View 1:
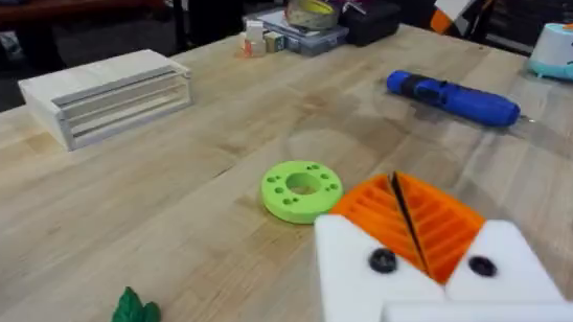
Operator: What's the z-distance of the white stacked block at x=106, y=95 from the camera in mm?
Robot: 497
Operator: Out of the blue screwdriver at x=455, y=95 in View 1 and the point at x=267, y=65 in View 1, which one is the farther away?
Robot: point at x=267, y=65 in View 1
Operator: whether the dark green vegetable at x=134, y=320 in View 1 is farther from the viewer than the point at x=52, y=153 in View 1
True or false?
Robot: False.
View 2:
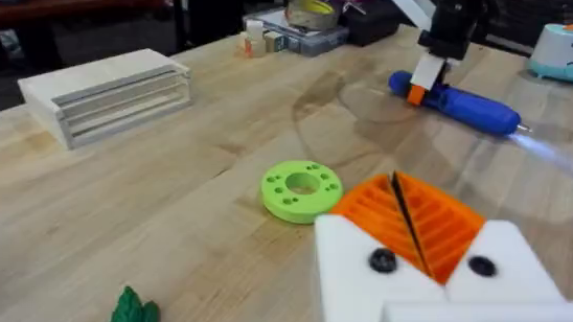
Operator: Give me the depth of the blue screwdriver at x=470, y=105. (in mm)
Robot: 562
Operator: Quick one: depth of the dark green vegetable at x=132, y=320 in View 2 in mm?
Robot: 271
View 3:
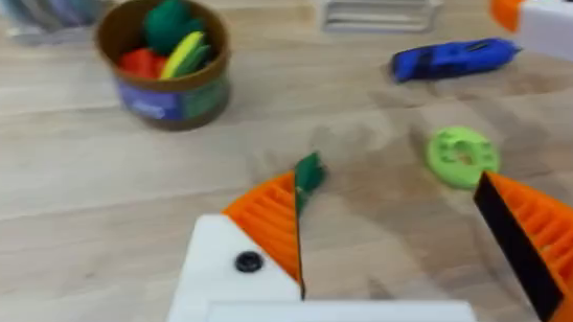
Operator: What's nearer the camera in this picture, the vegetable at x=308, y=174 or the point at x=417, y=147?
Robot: vegetable at x=308, y=174
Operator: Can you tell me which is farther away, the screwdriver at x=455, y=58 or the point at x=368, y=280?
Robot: screwdriver at x=455, y=58
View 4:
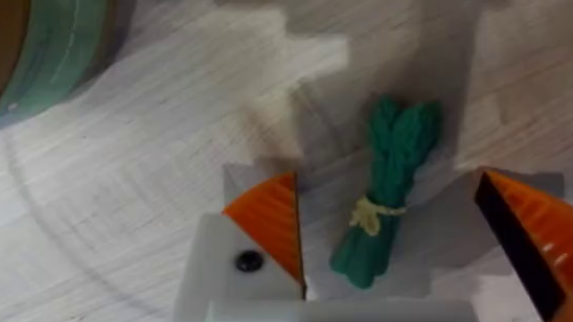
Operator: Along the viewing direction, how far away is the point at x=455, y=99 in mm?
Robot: 184
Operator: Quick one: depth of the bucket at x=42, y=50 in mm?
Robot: 122
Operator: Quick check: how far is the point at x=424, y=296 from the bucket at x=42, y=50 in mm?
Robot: 217
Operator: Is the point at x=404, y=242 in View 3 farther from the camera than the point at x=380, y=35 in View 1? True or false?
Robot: False.
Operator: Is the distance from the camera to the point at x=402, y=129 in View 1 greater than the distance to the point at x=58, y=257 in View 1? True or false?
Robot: True.
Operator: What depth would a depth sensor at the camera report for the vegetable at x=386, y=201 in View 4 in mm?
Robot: 178
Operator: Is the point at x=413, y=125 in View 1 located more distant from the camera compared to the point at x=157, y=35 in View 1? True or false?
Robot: False.
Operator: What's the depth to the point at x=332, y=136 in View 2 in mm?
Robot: 524
